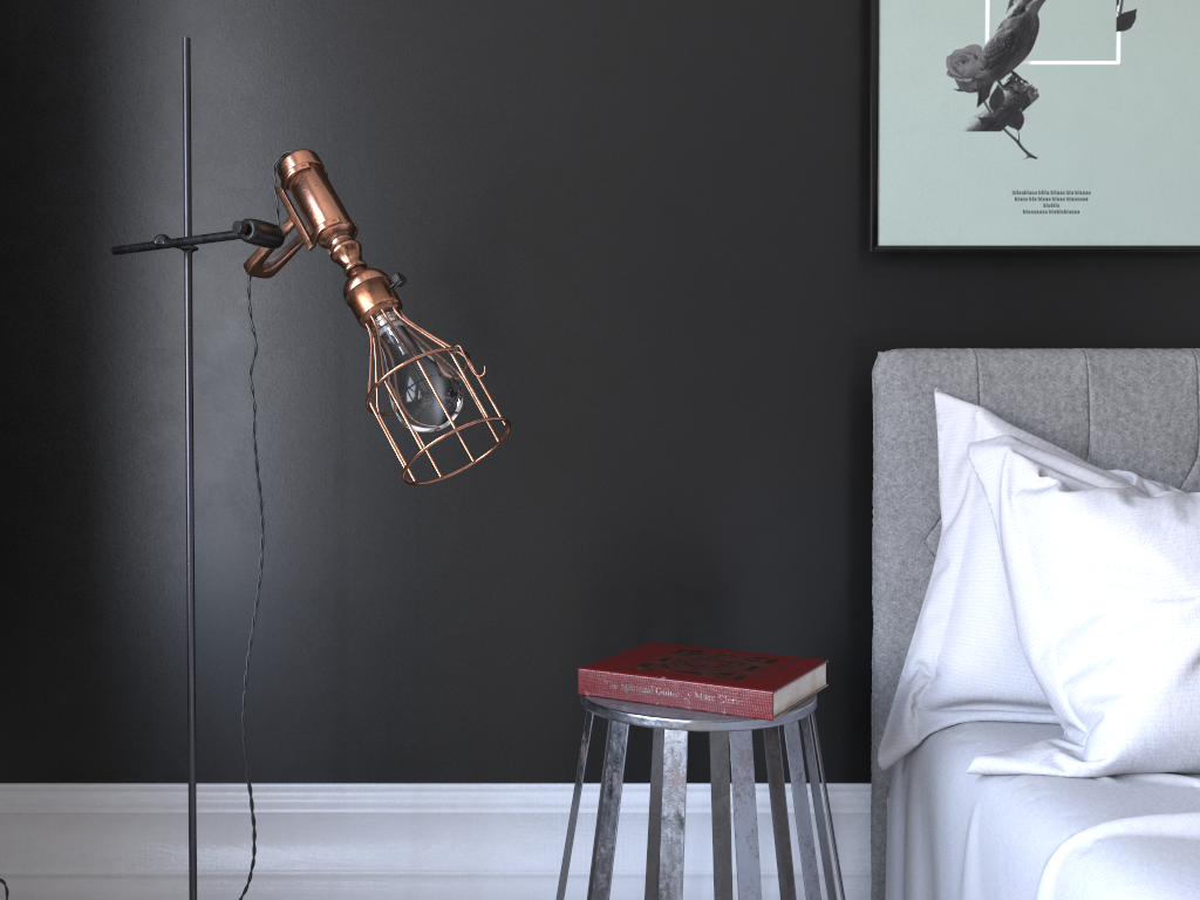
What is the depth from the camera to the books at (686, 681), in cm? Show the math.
Edges: (580, 667), (817, 692)
Physical span parallel to the image plane ≈ 40.8 cm
Span in pixels = sqrt((817 - 580)^2 + (692 - 667)^2) = 238 px
Focal length ≈ 1040 px
Distance from the camera = focal length * physical span / span in pixels = 1040 * 40.8 / 238 = 178.3 cm
